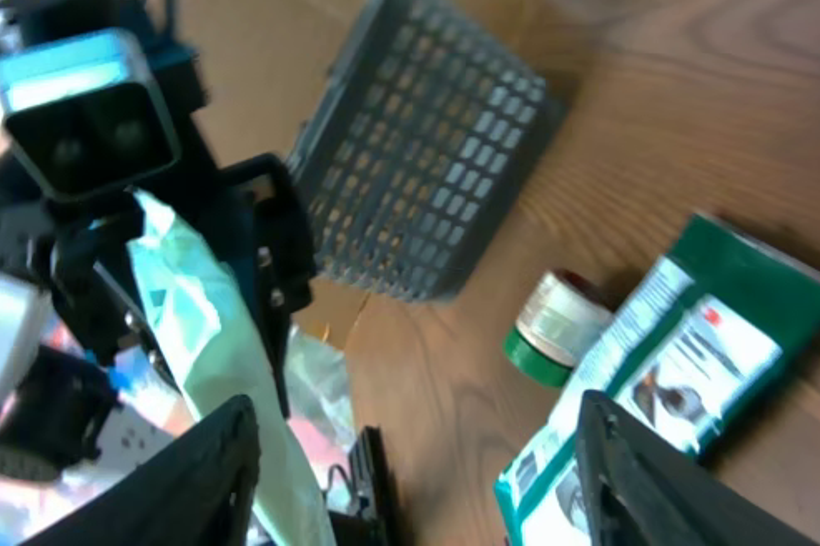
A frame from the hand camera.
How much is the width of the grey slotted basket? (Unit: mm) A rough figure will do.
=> 278 millimeters.
